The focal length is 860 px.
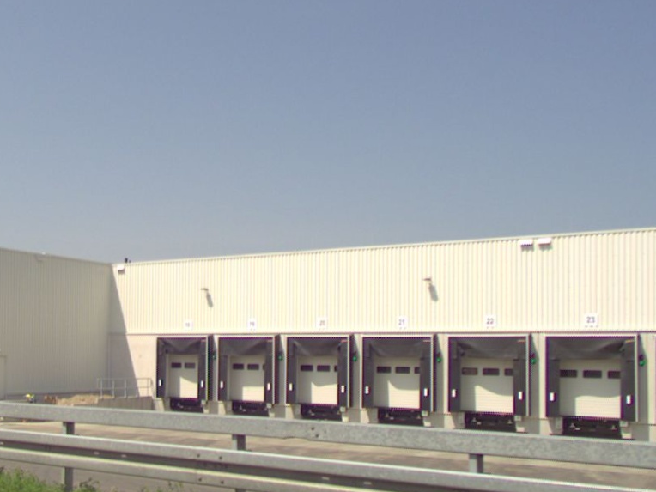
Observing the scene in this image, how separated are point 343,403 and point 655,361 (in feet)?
42.5

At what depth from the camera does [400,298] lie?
42.7 meters

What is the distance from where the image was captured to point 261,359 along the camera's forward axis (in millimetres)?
45426

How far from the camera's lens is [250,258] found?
46066 millimetres

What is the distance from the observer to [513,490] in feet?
71.2

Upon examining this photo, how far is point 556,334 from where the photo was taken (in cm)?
3967

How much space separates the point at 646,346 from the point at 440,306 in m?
8.35

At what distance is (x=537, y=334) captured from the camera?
40.0 meters

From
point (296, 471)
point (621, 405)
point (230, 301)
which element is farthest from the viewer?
point (230, 301)

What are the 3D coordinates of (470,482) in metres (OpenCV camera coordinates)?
(3.60, 5.98, 23.24)

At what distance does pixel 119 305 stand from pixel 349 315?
561 inches

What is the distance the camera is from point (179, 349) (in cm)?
4627

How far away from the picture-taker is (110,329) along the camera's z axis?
49.4 m

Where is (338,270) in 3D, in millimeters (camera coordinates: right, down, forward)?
(422, 1173, 44076)

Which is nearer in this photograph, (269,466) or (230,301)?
(269,466)

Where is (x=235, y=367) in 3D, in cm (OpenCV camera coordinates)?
(-491, 629, 4601)

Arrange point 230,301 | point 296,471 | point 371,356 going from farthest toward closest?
point 230,301 > point 371,356 > point 296,471

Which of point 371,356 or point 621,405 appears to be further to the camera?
point 371,356

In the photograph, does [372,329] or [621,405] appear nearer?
[621,405]

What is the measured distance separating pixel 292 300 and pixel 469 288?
872 centimetres

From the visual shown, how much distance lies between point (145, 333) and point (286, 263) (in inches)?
377

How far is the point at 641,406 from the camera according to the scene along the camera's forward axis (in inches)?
1498

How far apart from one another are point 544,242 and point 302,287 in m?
11.4
